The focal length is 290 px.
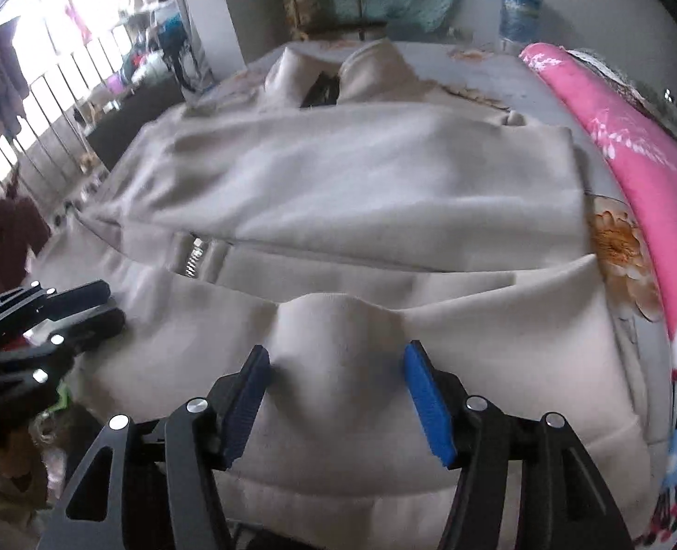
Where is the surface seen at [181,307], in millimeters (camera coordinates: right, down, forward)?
(-92, 19, 150)

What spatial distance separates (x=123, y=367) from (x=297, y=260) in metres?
0.124

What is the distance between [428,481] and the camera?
8.9cm

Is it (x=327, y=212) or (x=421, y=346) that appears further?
(x=327, y=212)

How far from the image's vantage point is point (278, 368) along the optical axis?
0.120 metres

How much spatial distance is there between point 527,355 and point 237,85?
0.525 m

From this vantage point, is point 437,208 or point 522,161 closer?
point 437,208

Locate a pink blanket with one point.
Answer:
(639, 158)

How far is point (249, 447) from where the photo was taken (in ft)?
0.332

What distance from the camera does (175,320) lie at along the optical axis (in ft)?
0.480

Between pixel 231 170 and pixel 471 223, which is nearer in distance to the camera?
pixel 471 223

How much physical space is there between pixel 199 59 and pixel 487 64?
6.205 feet

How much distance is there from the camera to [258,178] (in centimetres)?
20.0

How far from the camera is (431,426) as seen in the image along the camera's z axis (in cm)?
7.8

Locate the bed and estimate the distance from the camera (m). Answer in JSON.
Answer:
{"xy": [546, 94], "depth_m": 0.280}

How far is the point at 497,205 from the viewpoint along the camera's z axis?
5.38 inches

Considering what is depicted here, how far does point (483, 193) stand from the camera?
157mm

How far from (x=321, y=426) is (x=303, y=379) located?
21 millimetres

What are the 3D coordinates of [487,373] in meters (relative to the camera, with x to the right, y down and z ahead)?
(0.067, 0.044, 0.110)
